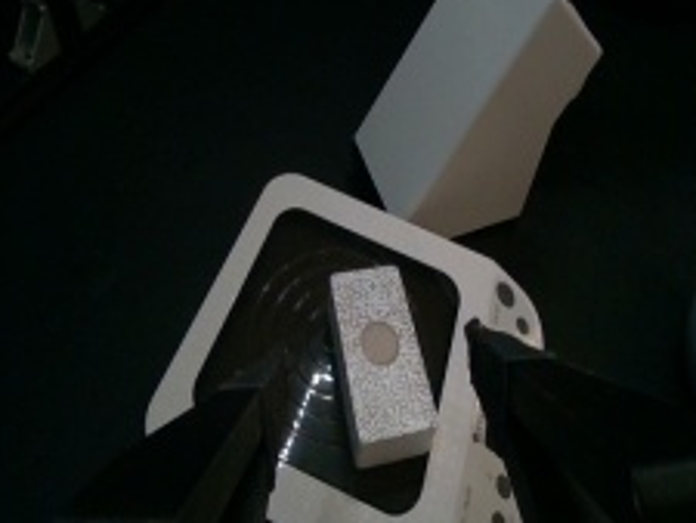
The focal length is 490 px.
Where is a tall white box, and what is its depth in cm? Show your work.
Position in the image: (481, 69)
Edges: (408, 45), (548, 129)
Apparent size = sqrt((548 - 408)^2 + (129 - 45)^2) = 163 px
Real size ≈ 9.4 cm
Depth = focal length * real size / apparent size = 490 * 9.4 / 163 = 28.3 cm
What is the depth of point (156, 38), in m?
0.402
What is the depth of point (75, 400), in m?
0.248
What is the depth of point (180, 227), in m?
0.310
